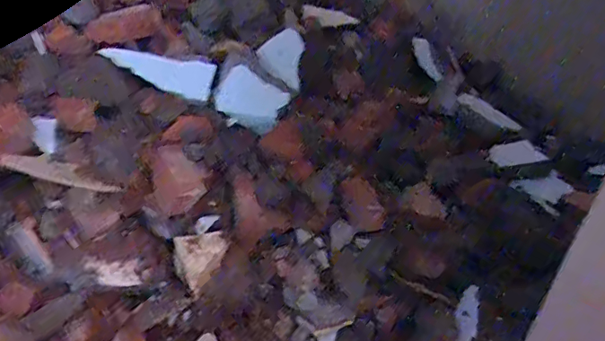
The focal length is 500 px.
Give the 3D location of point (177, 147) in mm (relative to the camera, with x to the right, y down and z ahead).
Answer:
(-171, -31, 683)

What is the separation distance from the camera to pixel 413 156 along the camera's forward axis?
81.5 centimetres

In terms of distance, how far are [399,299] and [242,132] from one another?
320 mm

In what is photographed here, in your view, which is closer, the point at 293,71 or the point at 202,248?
the point at 202,248

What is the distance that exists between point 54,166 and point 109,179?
0.222ft

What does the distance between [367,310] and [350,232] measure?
111 mm

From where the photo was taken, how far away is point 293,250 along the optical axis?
71.2 centimetres

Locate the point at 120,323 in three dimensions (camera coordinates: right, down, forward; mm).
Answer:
(-243, 204, 668)

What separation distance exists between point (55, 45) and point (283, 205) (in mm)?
379

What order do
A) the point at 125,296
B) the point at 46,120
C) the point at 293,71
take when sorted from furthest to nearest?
the point at 293,71 → the point at 125,296 → the point at 46,120

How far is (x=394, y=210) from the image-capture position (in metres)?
0.70

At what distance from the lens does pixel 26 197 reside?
66.0 centimetres

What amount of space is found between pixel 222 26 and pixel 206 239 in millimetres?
321

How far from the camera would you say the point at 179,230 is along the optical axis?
66.6cm

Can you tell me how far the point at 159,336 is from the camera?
0.67 m

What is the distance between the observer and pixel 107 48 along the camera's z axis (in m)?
0.70

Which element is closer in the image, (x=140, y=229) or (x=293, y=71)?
(x=140, y=229)

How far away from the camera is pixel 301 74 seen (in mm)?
763

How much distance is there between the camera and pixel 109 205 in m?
0.66

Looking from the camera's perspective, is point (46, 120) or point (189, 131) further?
point (189, 131)

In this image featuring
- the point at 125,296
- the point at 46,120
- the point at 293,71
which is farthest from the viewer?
the point at 293,71

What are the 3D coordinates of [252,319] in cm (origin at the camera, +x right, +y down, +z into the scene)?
(-7.0, 20.9, 70.4)

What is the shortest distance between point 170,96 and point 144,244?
20.6 centimetres
